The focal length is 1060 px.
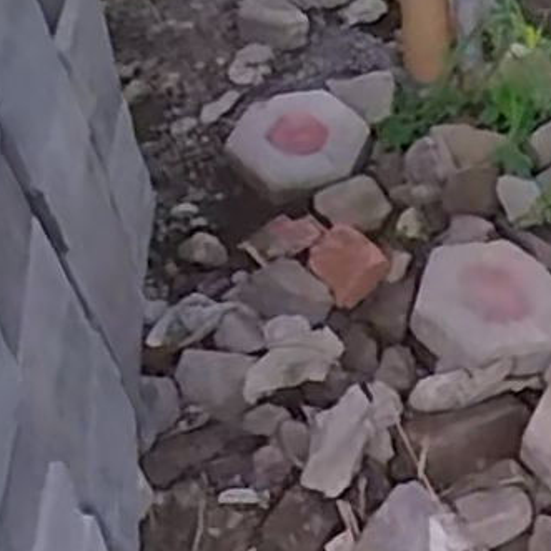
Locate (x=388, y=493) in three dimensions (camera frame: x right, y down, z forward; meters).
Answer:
(0.137, 0.262, 1.272)

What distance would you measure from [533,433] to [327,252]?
0.37m

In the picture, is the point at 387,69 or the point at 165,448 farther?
the point at 387,69

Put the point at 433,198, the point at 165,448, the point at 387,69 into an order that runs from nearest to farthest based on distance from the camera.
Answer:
the point at 165,448, the point at 433,198, the point at 387,69

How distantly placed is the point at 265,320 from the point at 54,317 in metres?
0.43

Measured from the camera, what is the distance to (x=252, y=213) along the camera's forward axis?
154.3 cm

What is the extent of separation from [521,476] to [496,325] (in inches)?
8.56

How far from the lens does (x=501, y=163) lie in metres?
1.51

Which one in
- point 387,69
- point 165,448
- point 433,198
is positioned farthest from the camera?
point 387,69

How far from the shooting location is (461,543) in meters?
1.17

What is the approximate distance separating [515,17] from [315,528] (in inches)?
42.85

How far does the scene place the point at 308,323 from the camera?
4.567 ft

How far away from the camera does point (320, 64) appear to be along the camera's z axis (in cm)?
174.9

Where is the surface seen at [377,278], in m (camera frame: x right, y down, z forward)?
(0.136, 0.004, 1.401)

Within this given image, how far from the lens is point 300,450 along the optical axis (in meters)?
1.31

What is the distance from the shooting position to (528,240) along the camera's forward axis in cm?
144.9

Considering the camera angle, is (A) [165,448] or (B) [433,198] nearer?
(A) [165,448]

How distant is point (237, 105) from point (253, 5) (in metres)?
0.24

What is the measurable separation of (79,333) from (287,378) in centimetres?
35.7

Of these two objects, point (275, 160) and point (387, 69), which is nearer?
point (275, 160)

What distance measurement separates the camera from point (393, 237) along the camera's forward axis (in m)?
1.49

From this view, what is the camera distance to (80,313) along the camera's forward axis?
1114 millimetres

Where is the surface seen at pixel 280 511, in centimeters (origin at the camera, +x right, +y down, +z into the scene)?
(0.7, 27.3, 123.6)
